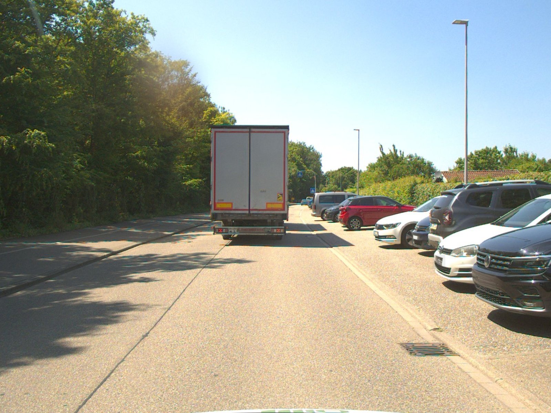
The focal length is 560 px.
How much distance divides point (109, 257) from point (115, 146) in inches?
768

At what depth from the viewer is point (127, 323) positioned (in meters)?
6.77

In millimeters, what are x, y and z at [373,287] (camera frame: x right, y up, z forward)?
(1688, -1333, 9560)

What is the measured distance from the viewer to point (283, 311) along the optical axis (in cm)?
737

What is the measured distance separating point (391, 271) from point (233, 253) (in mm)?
5109

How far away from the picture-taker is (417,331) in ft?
22.0

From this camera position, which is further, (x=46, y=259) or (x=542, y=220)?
(x=46, y=259)

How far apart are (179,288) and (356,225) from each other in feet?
55.8

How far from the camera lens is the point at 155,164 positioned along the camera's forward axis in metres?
43.4

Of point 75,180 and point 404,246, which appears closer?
point 404,246

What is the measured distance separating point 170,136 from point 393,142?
26096 millimetres

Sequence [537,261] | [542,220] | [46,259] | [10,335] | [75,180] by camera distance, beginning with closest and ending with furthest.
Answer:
[537,261] → [10,335] → [542,220] → [46,259] → [75,180]

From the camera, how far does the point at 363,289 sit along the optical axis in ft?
30.5

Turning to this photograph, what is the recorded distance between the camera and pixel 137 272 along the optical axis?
1158 centimetres

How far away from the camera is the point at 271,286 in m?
9.46

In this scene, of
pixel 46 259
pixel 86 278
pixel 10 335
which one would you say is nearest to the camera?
pixel 10 335

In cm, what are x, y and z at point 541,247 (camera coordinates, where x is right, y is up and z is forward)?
(290, -42, 606)

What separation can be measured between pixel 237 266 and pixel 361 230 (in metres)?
12.3

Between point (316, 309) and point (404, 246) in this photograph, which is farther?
point (404, 246)

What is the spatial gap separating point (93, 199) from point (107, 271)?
19854 millimetres

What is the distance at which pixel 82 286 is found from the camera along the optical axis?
9974 mm

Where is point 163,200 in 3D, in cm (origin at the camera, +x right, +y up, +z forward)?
(-954, 46, 4714)

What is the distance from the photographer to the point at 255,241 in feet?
60.0
